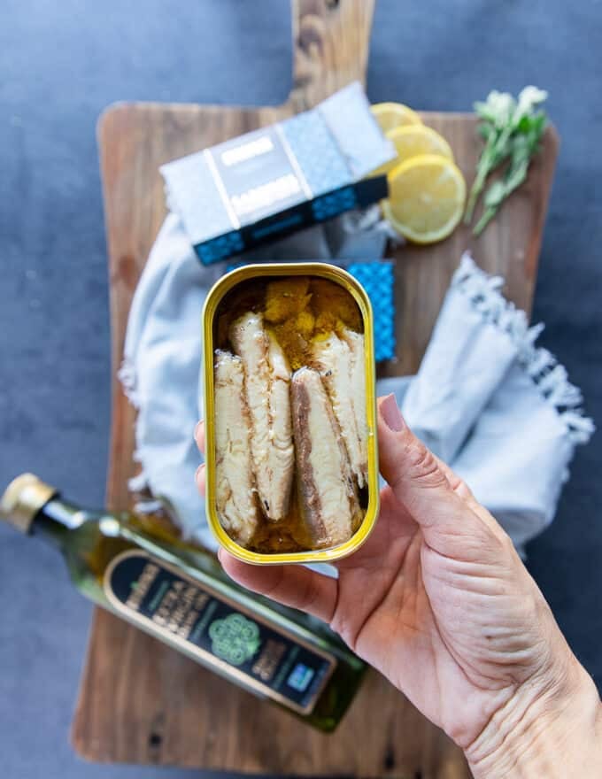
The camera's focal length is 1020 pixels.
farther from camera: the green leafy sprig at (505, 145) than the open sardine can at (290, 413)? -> yes
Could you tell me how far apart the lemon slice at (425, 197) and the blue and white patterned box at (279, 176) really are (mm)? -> 87 millimeters
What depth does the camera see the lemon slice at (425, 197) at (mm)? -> 538 millimeters
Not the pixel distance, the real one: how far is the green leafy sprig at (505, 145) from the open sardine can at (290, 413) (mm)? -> 233 millimeters
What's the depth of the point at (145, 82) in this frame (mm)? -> 673 millimeters
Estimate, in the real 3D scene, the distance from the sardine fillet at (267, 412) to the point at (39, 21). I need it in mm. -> 413 millimeters
